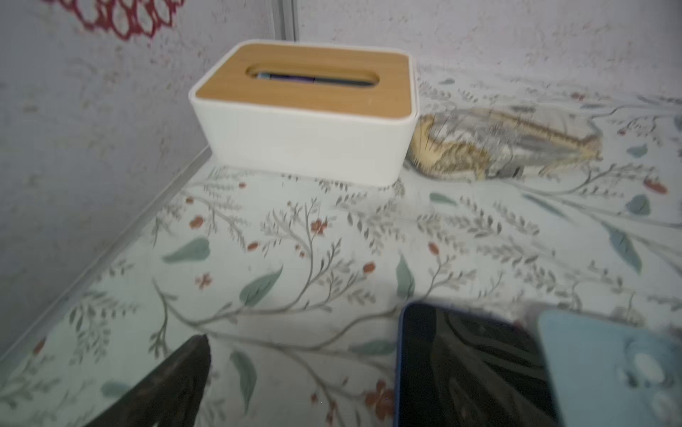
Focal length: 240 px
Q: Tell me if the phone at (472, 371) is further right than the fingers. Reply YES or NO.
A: YES
